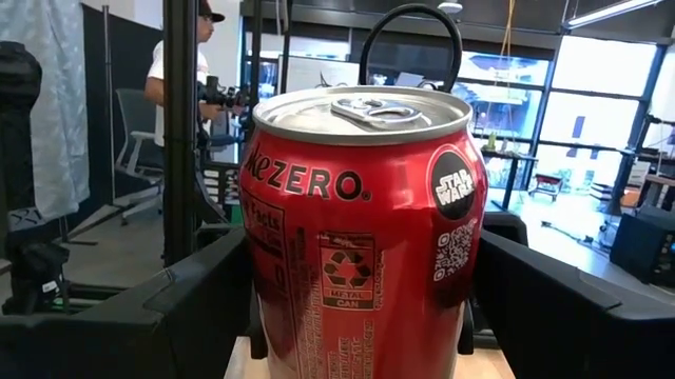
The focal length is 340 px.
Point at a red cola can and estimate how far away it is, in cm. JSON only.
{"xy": [364, 182], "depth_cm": 6.8}
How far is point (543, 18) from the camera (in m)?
3.831
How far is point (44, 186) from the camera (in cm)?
234.5
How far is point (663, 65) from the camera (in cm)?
370.2
